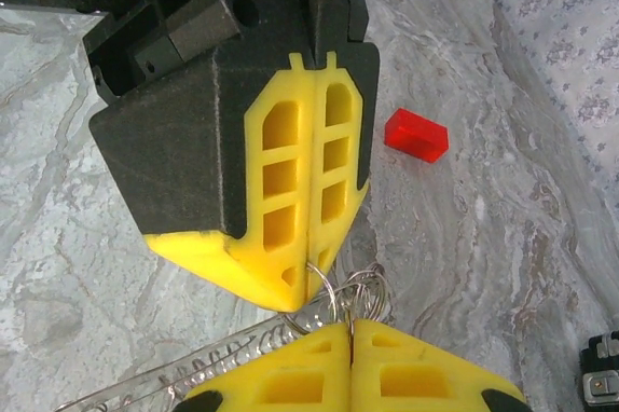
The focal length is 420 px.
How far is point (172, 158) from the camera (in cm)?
8.6
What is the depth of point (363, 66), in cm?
10.9
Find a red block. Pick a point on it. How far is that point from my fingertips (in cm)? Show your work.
Where the fingertips would meet: at (351, 344), depth ≈ 9.3 cm
Red block: at (413, 135), depth ≈ 41.7 cm
Forward = object depth - fingertip depth = 41.7 - 9.3 = 32.4 cm
Right of the fingertips ≈ 6.5 cm
Down from the fingertips ≈ -8.4 cm
Straight-line distance = √(forward² + right² + down²) = √(32.4² + 6.5² + (-8.4)²) = 34.1 cm
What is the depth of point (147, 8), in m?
0.09
